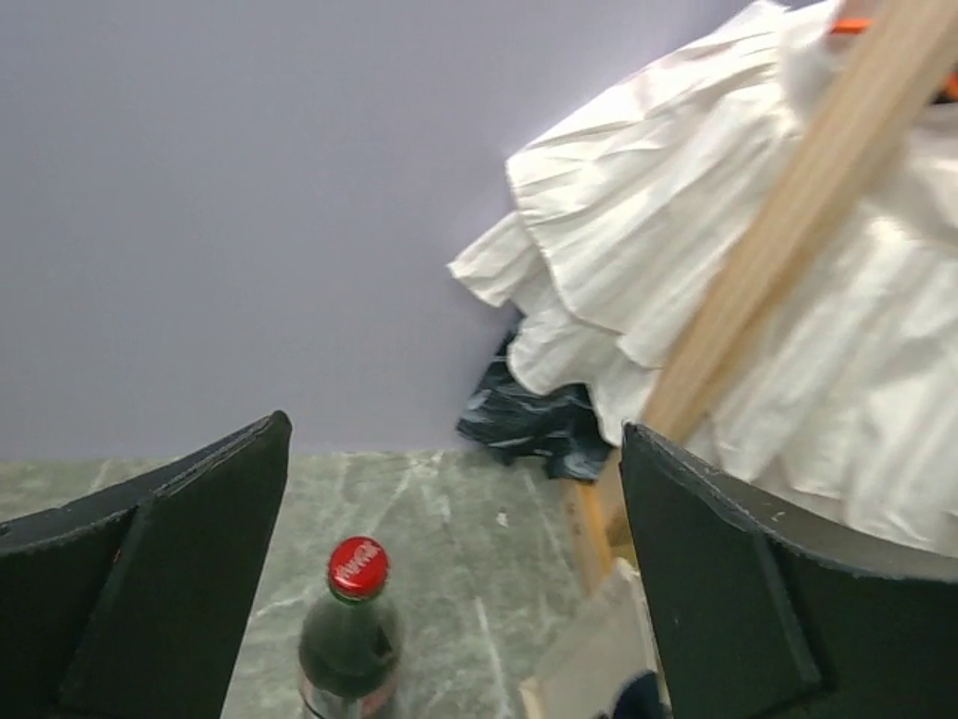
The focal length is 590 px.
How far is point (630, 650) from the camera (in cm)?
31.3
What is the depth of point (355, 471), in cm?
61.5
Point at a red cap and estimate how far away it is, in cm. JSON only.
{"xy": [361, 560], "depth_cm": 26.2}
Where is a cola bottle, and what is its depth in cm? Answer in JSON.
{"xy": [351, 643], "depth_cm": 29.9}
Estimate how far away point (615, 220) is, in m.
0.403
